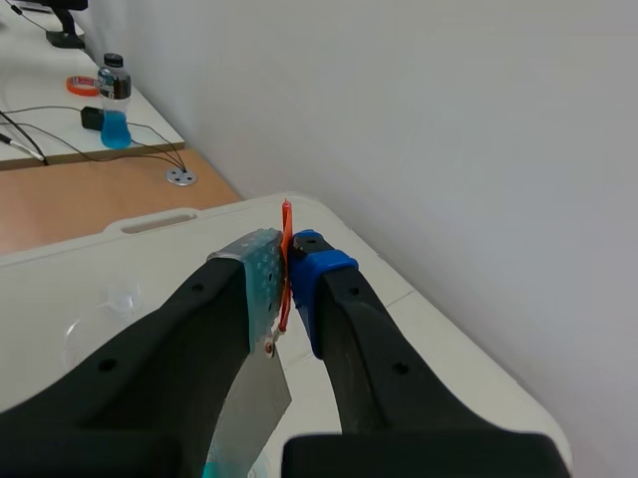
Which is closer to the camera if you compare point (270,134) and point (166,100)? Tell me briefly.
Point (270,134) is in front.
I'm trying to tell which is farther from the camera, point (396,236) or point (28,283). Tell me briefly.
That's point (396,236).
Need depth of point (41,194) from the camera. (in centimetres) Tell me briefly.
About 81.1 cm.
in the picture how much farther away point (365,197) is than point (228,286)
(in centimetres) Tell me briefly.
Approximately 63.3 cm.
distance point (270,134) and point (41,194)
(in centimetres) Tell me briefly.
My estimate is 49.9 cm.
Now find how far point (396,236) is from point (365,197). (in centimetres) Tell me briefly.
Around 9.3 cm.
